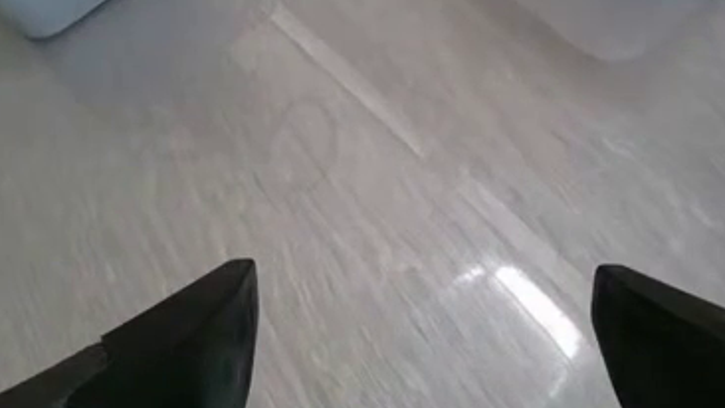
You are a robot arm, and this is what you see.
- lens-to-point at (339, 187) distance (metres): 0.320
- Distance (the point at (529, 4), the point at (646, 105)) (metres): 0.084
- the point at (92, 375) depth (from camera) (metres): 0.067
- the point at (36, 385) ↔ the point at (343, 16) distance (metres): 0.325
